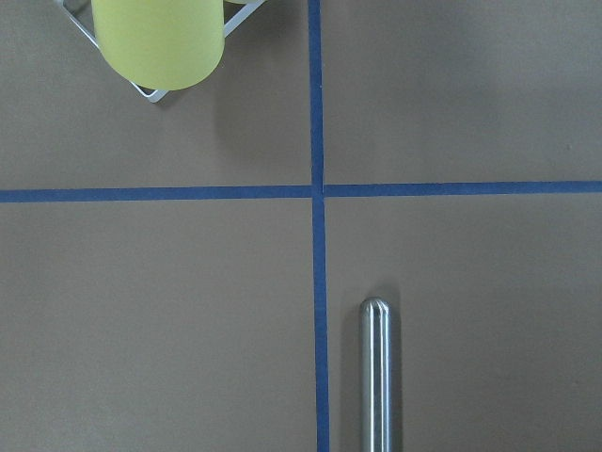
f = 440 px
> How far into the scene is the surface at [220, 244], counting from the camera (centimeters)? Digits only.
34.7
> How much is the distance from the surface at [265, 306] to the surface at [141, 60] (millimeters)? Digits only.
196
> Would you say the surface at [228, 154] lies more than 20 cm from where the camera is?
Yes.
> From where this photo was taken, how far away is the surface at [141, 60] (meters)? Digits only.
0.244
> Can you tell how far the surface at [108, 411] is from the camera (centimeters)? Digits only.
34.2
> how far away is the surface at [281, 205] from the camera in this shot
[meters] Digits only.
0.349
